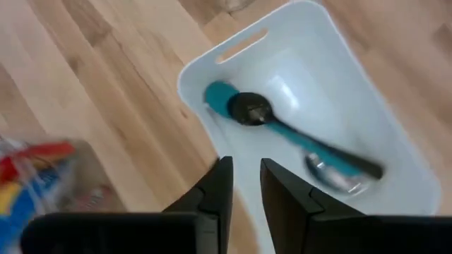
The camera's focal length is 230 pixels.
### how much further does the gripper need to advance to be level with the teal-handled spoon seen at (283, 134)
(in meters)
Roughly 0.133 meters.

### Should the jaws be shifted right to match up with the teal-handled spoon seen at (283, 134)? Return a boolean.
True

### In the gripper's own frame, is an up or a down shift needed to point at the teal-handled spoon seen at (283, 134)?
Down.

